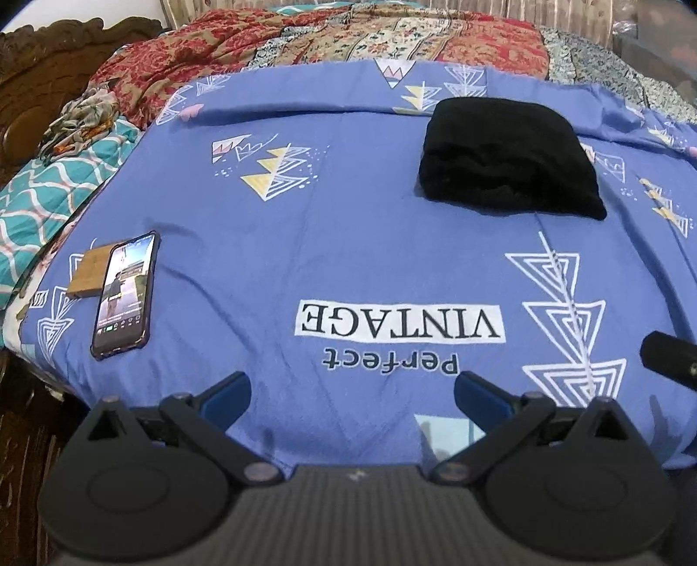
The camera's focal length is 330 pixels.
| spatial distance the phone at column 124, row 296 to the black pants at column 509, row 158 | 42.5 centimeters |
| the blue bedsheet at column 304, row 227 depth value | 32.4 centimeters |
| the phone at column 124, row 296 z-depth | 27.8 centimeters |
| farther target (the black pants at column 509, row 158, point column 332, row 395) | the black pants at column 509, row 158 |
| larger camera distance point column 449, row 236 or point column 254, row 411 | point column 449, row 236 |
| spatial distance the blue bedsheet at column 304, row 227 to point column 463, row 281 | 16.6 centimeters |
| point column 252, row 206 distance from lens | 35.0 centimeters |
